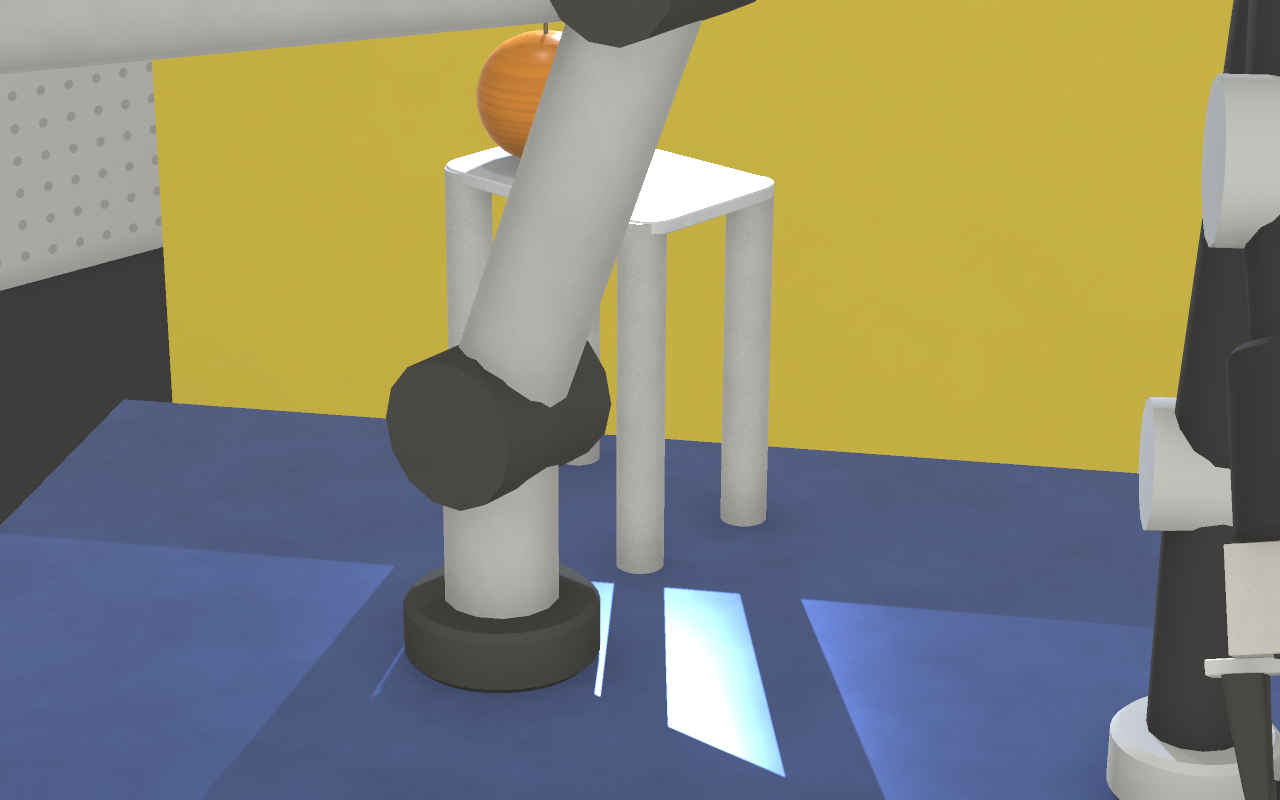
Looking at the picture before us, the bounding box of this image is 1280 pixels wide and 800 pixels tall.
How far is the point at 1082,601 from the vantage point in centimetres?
156.5

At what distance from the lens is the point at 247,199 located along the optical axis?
191.8 cm

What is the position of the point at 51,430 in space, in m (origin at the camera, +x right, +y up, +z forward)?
(-0.830, -0.043, 3.859)

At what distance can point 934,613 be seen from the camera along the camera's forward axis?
154.9cm

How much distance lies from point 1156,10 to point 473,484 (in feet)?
2.019

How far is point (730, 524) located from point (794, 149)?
0.302 m

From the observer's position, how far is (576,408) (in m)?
1.437

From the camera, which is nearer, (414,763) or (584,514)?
(414,763)

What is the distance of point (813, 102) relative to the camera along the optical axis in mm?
1820

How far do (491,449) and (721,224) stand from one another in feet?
1.647

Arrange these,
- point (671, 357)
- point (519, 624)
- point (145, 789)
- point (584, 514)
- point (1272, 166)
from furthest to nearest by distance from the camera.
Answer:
point (671, 357) > point (584, 514) > point (519, 624) > point (145, 789) > point (1272, 166)

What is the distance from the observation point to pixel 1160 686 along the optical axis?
1.330 meters

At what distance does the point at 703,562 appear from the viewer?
1.611 meters

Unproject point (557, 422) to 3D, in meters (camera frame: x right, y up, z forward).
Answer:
(-0.043, -0.012, 1.425)

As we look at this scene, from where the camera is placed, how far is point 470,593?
1.459m

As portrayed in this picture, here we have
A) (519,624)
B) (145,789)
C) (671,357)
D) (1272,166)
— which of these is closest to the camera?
(1272,166)

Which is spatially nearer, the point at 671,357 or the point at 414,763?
the point at 414,763

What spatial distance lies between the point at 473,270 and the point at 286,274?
1.117ft

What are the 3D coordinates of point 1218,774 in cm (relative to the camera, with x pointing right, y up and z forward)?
(27.7, -18.0, 131.3)

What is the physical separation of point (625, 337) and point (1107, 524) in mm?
335

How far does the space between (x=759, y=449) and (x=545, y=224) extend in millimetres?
336

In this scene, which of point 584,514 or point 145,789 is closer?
point 145,789

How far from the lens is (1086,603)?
1562mm
